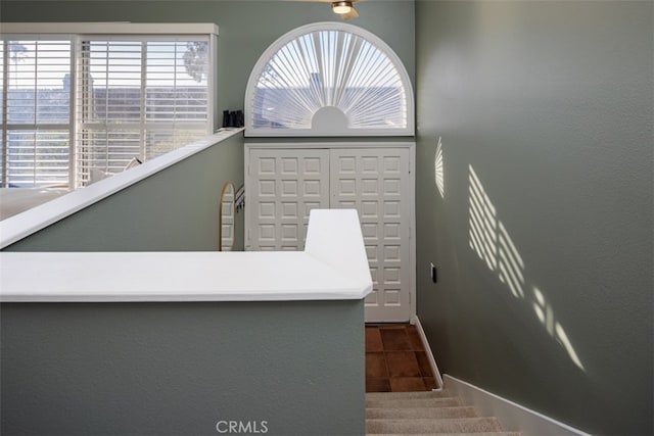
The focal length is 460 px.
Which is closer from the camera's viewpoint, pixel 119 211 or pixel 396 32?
pixel 119 211

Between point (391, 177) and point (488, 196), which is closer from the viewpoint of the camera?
point (488, 196)

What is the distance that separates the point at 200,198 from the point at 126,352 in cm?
208

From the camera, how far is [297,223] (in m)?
5.08

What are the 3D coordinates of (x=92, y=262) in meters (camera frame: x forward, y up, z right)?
(0.89, -0.09, -0.45)

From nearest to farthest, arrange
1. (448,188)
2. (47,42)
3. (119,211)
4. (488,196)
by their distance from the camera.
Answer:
(119,211) → (488,196) → (448,188) → (47,42)

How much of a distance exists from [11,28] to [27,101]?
0.75 m

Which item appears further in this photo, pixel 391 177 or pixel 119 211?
pixel 391 177

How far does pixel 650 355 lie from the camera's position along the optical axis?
1.30 m

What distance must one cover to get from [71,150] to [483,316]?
4.40 m

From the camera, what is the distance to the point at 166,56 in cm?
482

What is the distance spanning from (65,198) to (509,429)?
2234mm

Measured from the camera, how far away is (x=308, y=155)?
16.5ft

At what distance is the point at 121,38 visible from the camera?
4.79 meters

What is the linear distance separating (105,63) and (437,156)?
3542 millimetres

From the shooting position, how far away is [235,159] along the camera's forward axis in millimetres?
4391

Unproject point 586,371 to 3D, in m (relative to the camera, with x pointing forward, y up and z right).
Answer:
(1.62, -0.54, 0.91)

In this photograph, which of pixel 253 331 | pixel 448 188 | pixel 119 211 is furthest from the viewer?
pixel 448 188

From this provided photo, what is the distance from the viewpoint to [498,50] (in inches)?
95.4

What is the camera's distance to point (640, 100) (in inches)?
51.7

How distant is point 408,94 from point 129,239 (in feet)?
12.6

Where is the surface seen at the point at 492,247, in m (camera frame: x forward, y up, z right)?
(2.52, -0.16, 0.90)

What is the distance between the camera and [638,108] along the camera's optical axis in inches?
52.1
